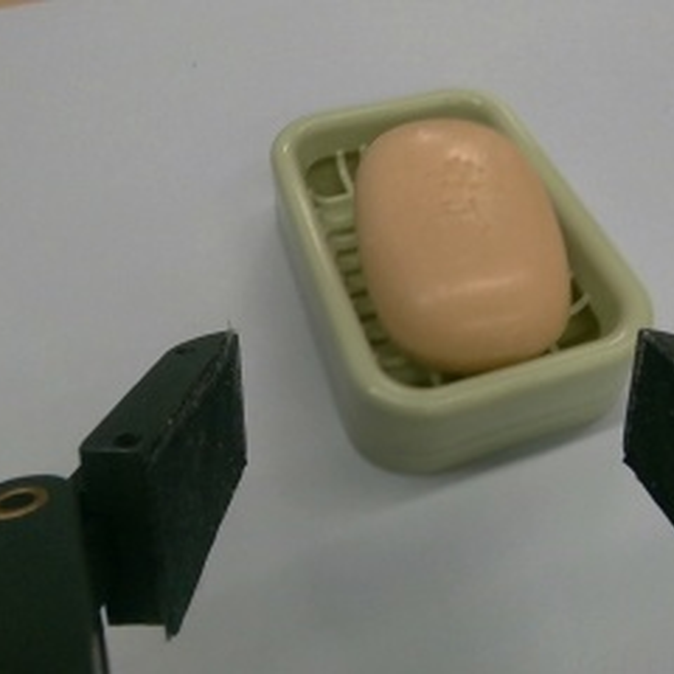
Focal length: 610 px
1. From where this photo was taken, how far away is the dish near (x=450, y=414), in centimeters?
roughly 14.7 centimeters
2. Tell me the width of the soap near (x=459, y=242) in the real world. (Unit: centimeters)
roughly 5.4 centimeters
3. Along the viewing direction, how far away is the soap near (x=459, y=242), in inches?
roughly 6.2 inches
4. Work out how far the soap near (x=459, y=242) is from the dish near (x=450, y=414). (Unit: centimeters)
roughly 4.4 centimeters
